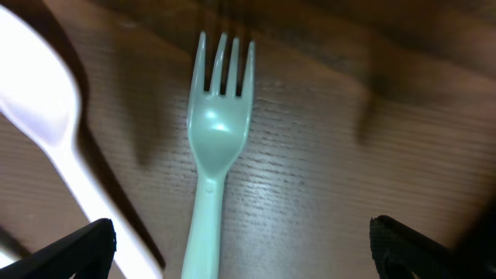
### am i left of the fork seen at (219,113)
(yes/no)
no

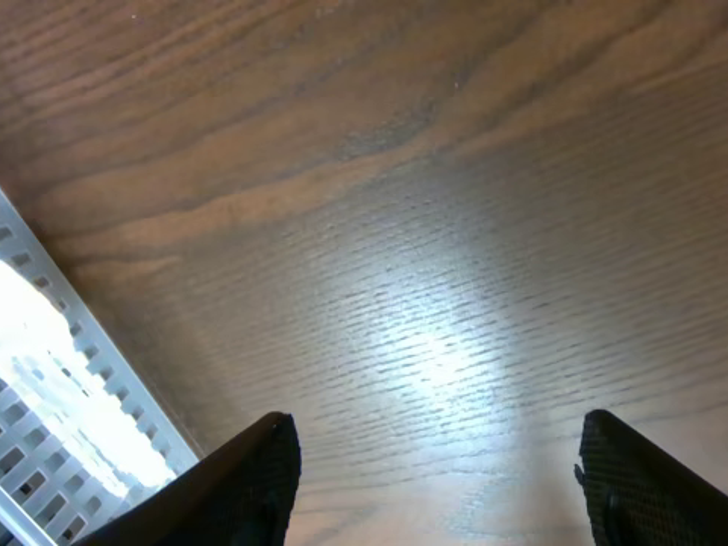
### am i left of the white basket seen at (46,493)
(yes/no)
no

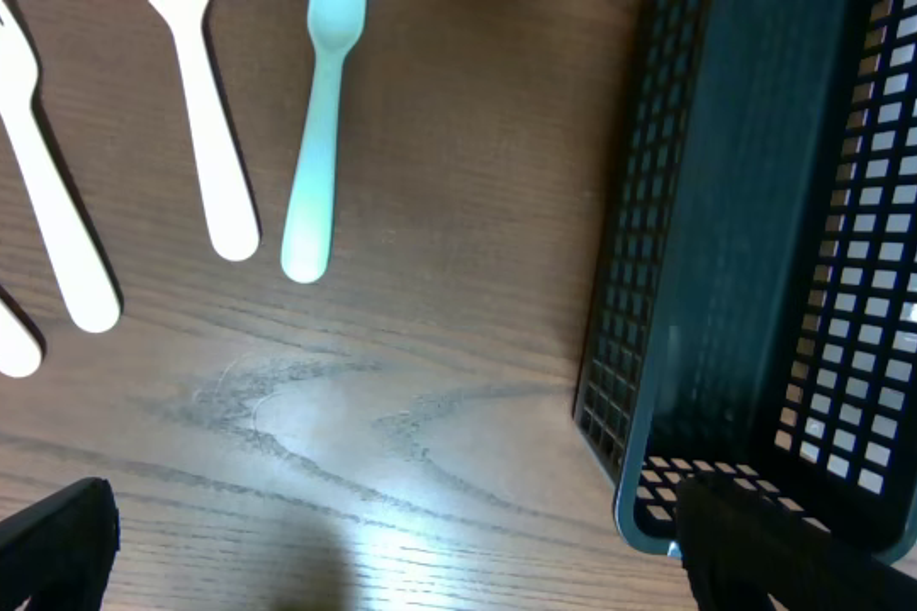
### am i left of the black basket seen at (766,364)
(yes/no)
yes

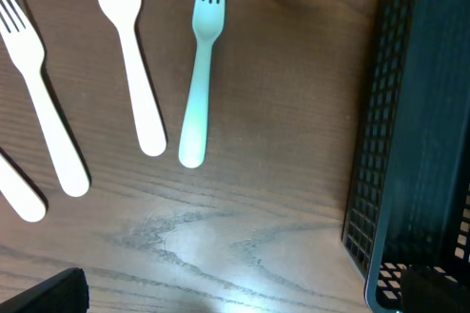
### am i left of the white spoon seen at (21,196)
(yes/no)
no

